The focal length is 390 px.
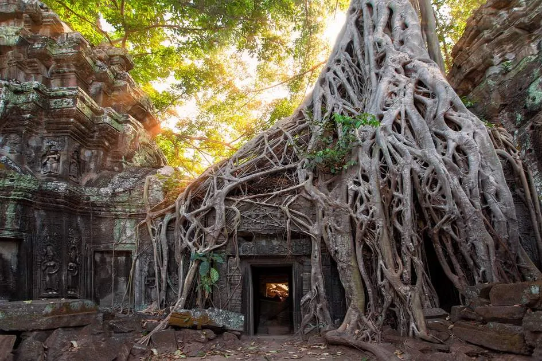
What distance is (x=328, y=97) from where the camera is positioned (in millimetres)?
6195

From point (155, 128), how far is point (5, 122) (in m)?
3.06

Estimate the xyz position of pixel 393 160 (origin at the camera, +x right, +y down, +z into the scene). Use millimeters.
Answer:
(1526, -254, 4832)

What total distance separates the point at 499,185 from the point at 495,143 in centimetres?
87

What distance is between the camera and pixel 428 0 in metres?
7.05

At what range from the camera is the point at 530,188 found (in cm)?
462

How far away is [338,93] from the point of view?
6.25 metres

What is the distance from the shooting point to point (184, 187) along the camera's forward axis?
19.6ft

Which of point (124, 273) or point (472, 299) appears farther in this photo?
point (124, 273)

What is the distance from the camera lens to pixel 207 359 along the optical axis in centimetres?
395

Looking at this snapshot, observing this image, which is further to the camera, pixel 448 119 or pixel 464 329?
pixel 448 119

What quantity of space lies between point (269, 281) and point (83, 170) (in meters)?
3.63

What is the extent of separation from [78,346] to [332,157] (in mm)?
3542

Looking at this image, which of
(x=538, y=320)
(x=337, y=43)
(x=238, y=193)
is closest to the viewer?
(x=538, y=320)

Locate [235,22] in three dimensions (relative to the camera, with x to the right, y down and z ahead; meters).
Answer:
(-0.80, -3.58, 8.73)

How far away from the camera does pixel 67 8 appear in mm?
9062

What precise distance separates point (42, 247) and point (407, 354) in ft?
14.9

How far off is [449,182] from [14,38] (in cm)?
663

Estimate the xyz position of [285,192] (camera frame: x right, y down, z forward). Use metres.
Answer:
(0.20, 0.17, 5.47)

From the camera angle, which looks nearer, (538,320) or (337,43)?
(538,320)

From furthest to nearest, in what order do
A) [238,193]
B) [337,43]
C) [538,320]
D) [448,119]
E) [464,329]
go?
1. [337,43]
2. [238,193]
3. [448,119]
4. [464,329]
5. [538,320]

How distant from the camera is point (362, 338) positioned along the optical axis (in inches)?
161

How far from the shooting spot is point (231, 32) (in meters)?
8.89
